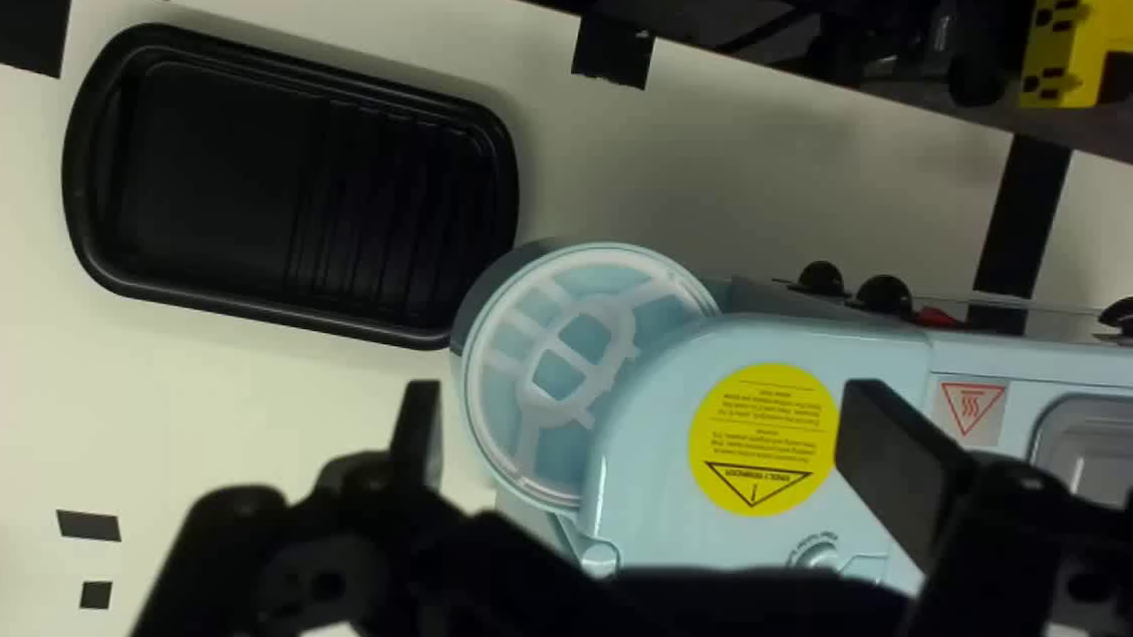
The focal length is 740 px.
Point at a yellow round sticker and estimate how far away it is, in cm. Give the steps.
Position in the image: (765, 425)
Opposite edges: (753, 516), (771, 364)
Apparent span = √((771 - 753)² + (516 - 364)²) = 153 px
Actual span ≈ 6.5 cm
Distance from the camera = focal length · actual span / apparent span = 740 · 6.5 / 153 = 31.4 cm
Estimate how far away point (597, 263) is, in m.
0.31
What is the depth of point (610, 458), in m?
0.29
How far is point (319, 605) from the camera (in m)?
0.12
